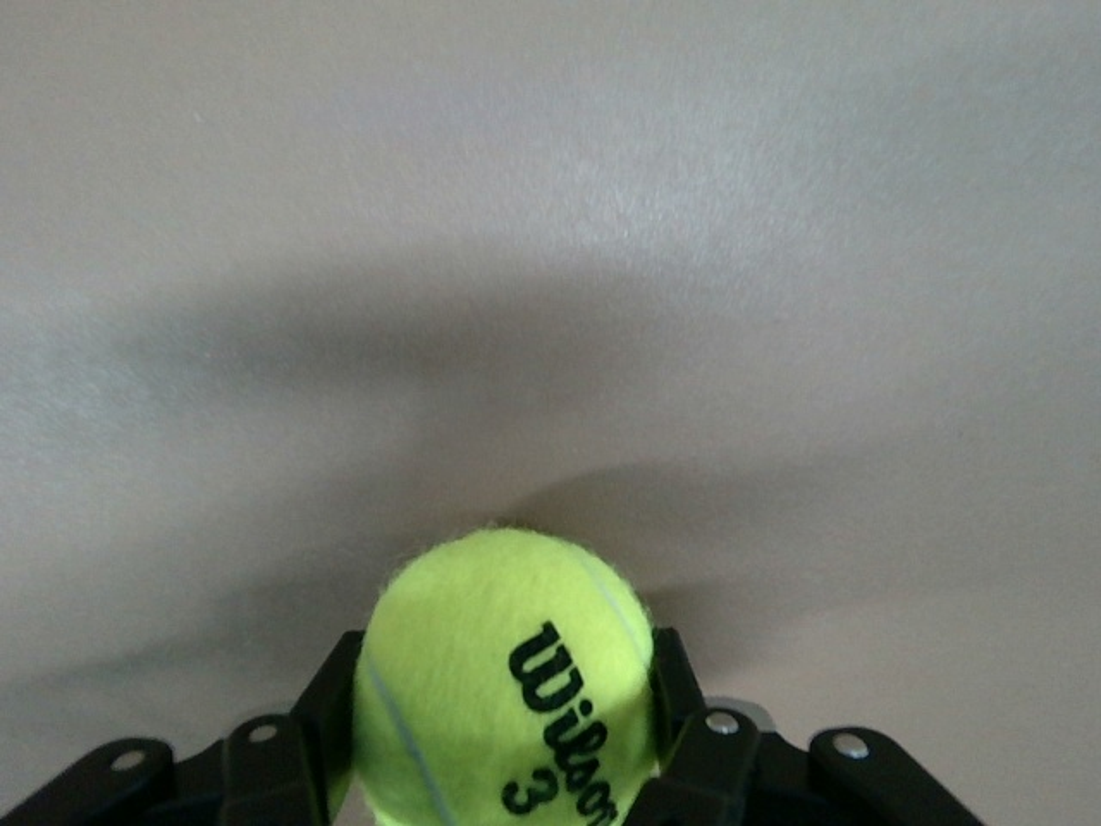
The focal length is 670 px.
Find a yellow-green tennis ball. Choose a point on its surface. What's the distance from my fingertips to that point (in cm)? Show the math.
Where the fingertips would meet: pixel (510, 658), depth: about 16.4 cm
Yellow-green tennis ball: pixel (506, 706), depth: about 12.3 cm
Ahead = object depth - fingertip depth = 12.3 - 16.4 = -4.1 cm
Right of the fingertips: about 0.2 cm
Down from the fingertips: about -0.6 cm
Total distance = sqrt(ahead^2 + right^2 + down^2) = sqrt((-4.1)^2 + 0.2^2 + (-0.6)^2) = 4.1 cm
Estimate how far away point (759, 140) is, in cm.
15.4
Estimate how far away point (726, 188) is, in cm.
15.6
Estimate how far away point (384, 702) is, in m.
0.126
